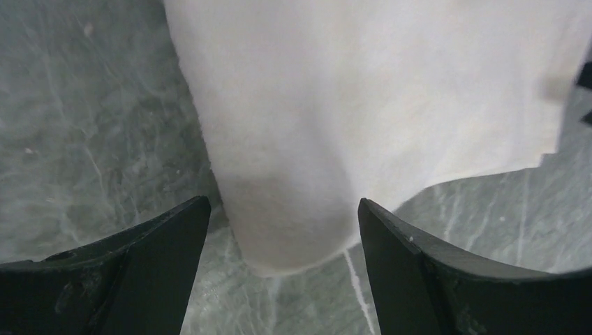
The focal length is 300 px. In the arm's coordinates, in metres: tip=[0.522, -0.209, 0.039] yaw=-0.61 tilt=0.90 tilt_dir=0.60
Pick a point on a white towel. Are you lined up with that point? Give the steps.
White towel: at (373, 99)
Going straight down, the gripper lands at: (272, 199)
Error right in the image ≈ 0.055 m
Error up in the image ≈ 0.057 m
Image right, in the arm's axes = (cos(yaw), sin(yaw)) = (cos(-0.61), sin(-0.61)) = (0.820, -0.573)
Image up, in the arm's axes = (-sin(yaw), cos(yaw)) = (0.573, 0.820)
Move = error right * image right + error up * image up = 0.055 * (0.820, -0.573) + 0.057 * (0.573, 0.820) = (0.078, 0.015) m
New position = tip + move = (0.522, -0.209) + (0.078, 0.015) = (0.600, -0.194) m
Distance to move = sqrt(0.078^2 + 0.015^2) = 0.079 m
Lined up (within 0.02 m)? 0.079 >= 0.02, so no
